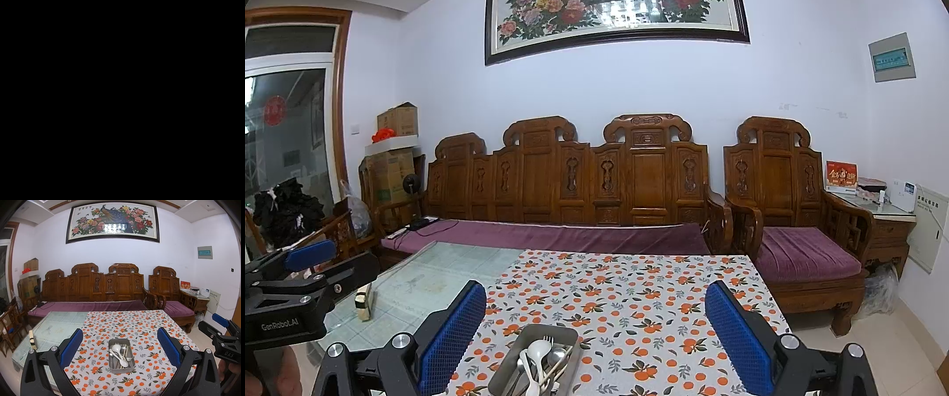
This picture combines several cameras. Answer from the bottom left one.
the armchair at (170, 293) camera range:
1.63 metres
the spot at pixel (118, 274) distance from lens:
1.56 metres
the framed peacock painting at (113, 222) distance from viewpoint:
1.23 metres
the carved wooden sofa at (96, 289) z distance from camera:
1.56 metres
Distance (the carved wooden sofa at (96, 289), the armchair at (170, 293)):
1.40 metres
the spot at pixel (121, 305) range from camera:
1.40 metres
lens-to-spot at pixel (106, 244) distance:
1.40 metres
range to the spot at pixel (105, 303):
1.48 metres
